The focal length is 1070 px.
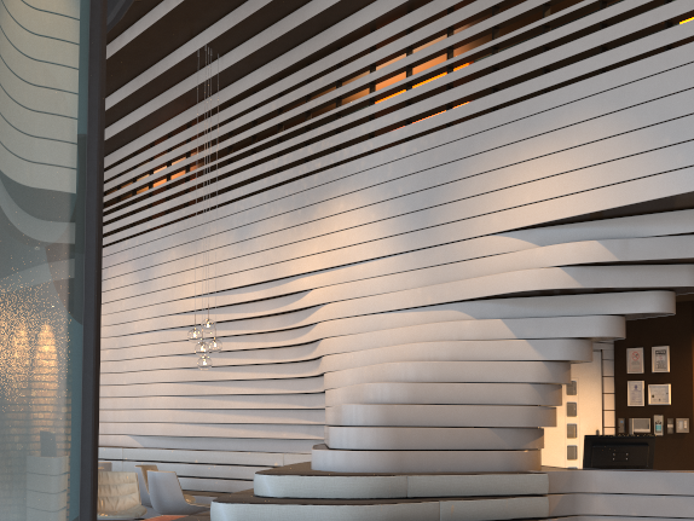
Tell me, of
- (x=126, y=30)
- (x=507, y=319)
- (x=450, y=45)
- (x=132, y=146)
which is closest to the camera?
(x=507, y=319)

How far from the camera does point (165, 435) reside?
14051mm

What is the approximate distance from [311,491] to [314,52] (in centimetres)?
559

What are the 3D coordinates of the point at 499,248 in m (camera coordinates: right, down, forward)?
(1.27, -0.09, 9.05)

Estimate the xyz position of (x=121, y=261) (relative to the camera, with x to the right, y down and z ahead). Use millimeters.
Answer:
(-3322, 15, 15563)

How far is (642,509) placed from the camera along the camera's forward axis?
342 inches

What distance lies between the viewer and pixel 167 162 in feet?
48.5

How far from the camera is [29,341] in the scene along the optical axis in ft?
5.69

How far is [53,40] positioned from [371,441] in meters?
6.56

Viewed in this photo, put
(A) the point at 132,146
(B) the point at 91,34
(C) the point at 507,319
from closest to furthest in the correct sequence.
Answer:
(B) the point at 91,34, (C) the point at 507,319, (A) the point at 132,146

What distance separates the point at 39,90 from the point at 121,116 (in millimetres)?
13719

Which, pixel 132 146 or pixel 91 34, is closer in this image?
pixel 91 34

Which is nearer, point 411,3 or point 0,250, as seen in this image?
point 0,250

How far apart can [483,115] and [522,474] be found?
3.09 metres

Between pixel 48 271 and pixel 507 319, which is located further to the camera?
pixel 507 319

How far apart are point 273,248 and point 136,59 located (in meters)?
3.26

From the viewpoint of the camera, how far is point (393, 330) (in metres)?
9.85

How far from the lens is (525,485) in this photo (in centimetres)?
828

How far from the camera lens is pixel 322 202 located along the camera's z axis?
37.0ft

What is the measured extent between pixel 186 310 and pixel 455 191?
17.4 ft

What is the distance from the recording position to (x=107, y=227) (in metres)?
16.1

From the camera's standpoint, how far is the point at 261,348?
505 inches

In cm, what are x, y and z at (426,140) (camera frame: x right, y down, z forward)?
(72, -109, 995)
